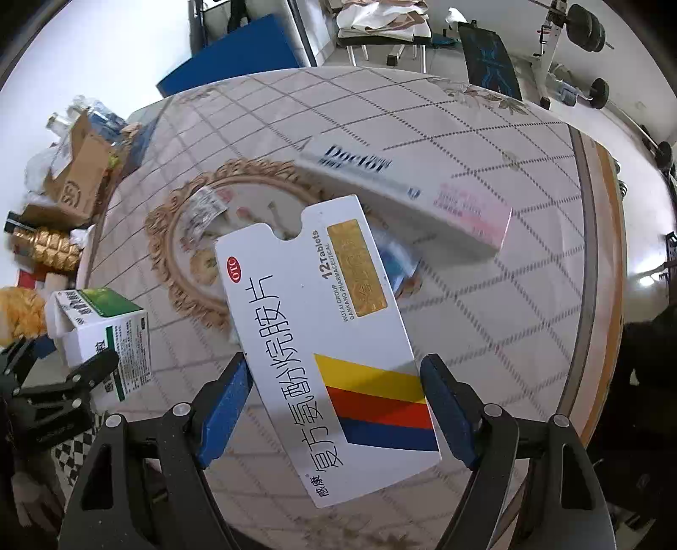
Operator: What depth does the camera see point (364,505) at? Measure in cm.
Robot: 18 cm, roughly.
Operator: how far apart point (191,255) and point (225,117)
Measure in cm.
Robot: That's roughly 23 cm.
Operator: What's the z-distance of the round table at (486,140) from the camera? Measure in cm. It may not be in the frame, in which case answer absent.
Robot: About 22 cm from the camera.
